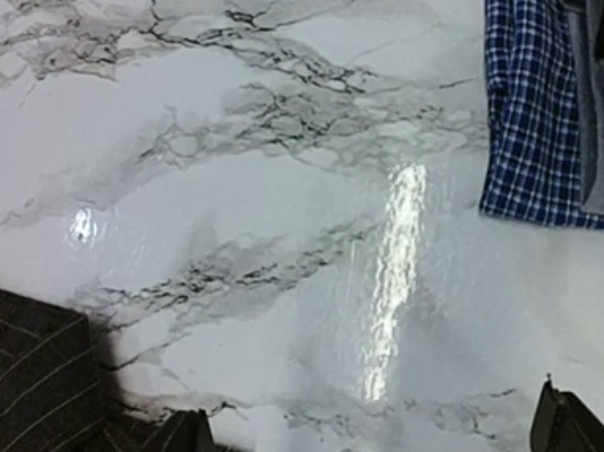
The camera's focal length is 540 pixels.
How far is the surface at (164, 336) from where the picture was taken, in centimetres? Maybe 19.5 cm.
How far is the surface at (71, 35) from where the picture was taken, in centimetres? Maybe 23.3 cm.
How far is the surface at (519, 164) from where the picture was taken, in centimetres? Maybe 16.2 cm.
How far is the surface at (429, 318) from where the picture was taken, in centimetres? Maybe 17.7 cm.
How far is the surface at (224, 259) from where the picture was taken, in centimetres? Maybe 19.6 cm.
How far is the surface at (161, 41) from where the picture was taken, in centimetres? Maybe 22.0 cm.
